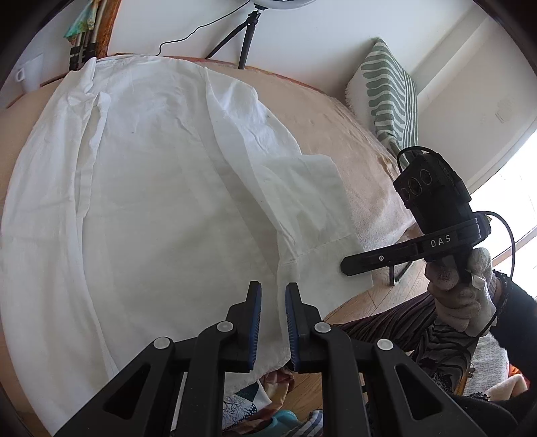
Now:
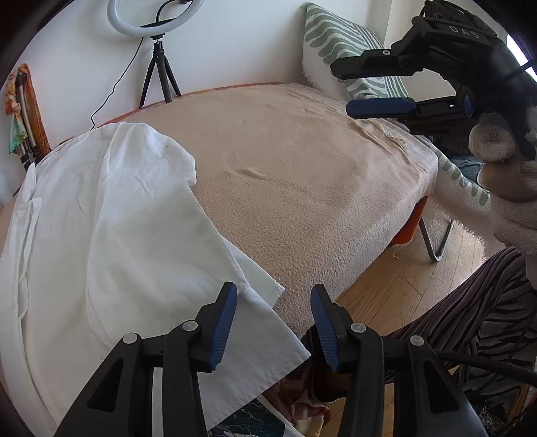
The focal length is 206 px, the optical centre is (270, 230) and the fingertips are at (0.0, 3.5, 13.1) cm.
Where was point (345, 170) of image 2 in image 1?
[377, 193]
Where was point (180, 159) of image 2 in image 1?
[284, 134]
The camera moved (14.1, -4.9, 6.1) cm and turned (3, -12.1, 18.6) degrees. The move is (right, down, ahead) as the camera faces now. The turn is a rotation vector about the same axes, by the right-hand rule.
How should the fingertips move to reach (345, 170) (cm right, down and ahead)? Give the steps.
Match in image 1: (377, 193)
Lens distortion: too large to triangulate
Depth: about 24.3 cm
Right of the camera: about 9.5 cm
Down from the camera: about -7.7 cm
Offset = (right, down, depth) - fingertips = (9.5, -7.7, 24.3) - (0.0, 3.5, 13.1) = (9.5, -11.2, 11.2) cm
Would closing now pinch that exact spot? no
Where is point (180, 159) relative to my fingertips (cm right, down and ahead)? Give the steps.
Match in image 1: (284, 134)
Lens distortion: too large to triangulate
Depth: about 21.7 cm
Right of the camera: about -10.8 cm
Down from the camera: about -8.5 cm
Offset = (right, down, depth) - fingertips = (-10.8, -8.5, 21.7) - (0.0, 3.5, 13.1) = (-10.8, -12.0, 8.6) cm
Would closing now pinch that exact spot? no
